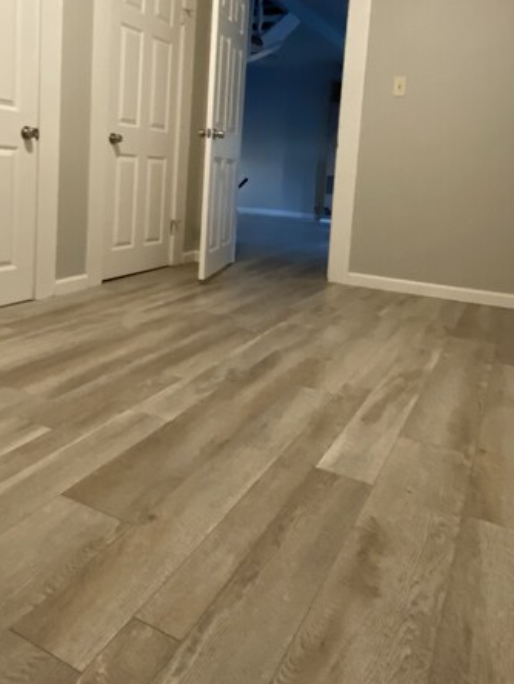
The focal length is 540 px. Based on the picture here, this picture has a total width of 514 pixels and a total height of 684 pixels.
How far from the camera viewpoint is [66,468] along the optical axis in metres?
1.32

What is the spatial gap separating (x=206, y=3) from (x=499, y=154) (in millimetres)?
2165

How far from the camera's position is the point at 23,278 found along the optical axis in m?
2.59

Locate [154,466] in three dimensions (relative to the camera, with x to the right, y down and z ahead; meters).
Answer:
(-0.24, 0.27, 1.36)

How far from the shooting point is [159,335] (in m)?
2.26

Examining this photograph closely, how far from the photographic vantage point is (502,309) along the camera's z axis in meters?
3.14

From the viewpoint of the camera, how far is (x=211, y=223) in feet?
11.0

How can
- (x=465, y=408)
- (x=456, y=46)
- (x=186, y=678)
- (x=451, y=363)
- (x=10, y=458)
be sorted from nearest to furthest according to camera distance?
(x=186, y=678) → (x=10, y=458) → (x=465, y=408) → (x=451, y=363) → (x=456, y=46)

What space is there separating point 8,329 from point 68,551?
1.39 m

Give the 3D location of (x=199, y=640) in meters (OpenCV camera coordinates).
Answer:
(-0.09, 0.43, 0.94)

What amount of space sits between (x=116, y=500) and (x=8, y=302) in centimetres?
167

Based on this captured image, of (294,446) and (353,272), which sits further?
(353,272)

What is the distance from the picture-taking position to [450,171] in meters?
3.10

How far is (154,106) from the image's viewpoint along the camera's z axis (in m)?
3.14

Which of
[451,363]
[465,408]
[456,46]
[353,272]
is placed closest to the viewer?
[465,408]

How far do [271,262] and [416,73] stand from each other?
1683 mm

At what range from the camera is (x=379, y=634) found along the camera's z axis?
3.24 ft

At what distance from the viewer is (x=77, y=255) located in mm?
2864

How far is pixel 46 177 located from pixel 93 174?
0.32 meters

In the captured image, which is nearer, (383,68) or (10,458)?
(10,458)

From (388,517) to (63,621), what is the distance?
667mm

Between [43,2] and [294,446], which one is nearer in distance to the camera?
[294,446]

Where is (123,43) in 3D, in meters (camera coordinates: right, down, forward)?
(-0.76, -1.70, 2.76)
